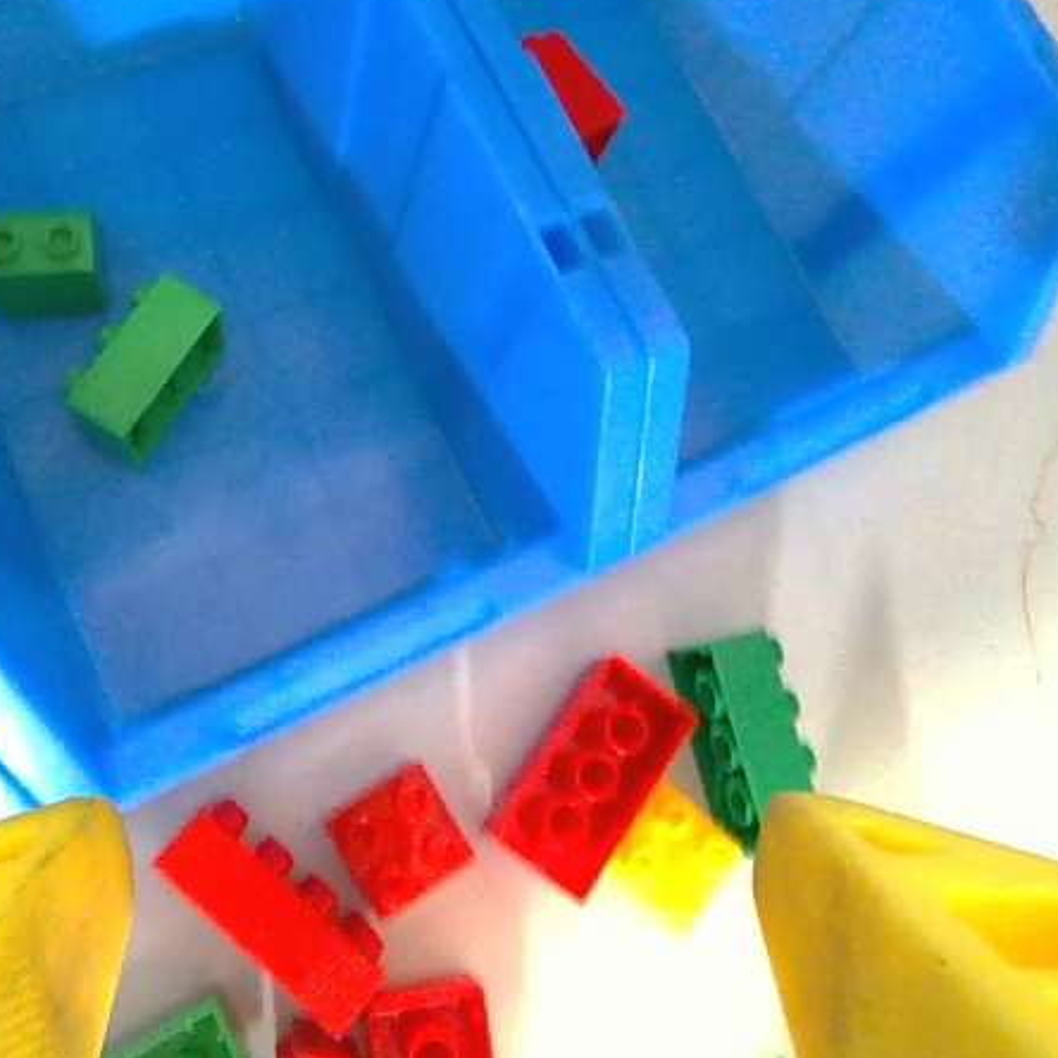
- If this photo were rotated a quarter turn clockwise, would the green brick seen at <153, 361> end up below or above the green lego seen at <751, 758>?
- Above.
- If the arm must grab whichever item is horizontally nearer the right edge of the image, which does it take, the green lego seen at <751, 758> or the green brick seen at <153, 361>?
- The green lego.
